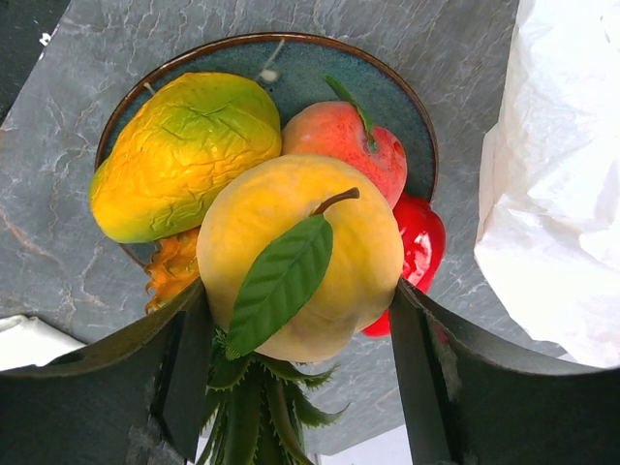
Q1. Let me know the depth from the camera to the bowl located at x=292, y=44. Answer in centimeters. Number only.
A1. 17.5

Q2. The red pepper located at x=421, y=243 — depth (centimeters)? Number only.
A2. 21.7

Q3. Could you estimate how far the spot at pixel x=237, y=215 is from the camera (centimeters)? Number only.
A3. 12.0

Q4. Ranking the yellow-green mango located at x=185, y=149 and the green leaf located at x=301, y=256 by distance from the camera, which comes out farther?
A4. yellow-green mango

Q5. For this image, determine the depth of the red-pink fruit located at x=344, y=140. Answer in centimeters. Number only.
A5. 17.3

